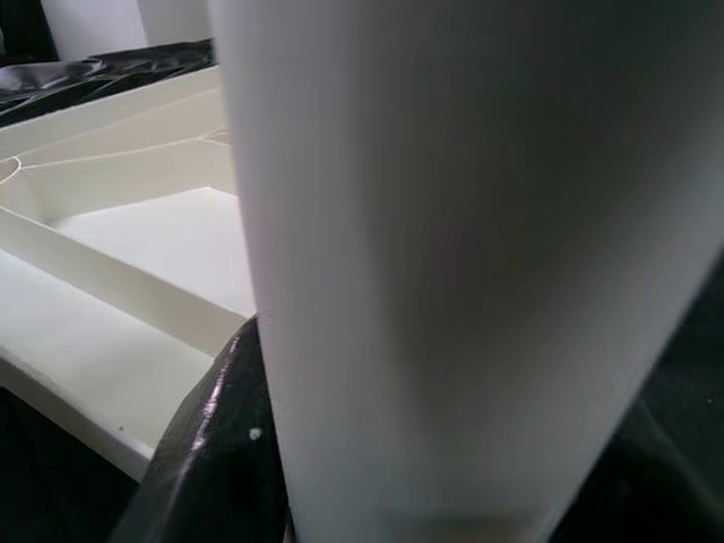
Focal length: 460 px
The distance from the camera to pixel (570, 292) is 2.2 in.
Along the camera's viewing axis, pixel (267, 449) is 2.3 in out.
From pixel (154, 479) to pixel (324, 180) it is 1.7 in.
The distance from the camera to pixel (231, 369) is 2.6 in.
Along the camera's viewing axis, pixel (276, 440) is 2.4 in out.
In camera coordinates, pixel (591, 155) has a depth of 1.9 in.
In camera coordinates, pixel (154, 479) has a depth of 2.2 in.
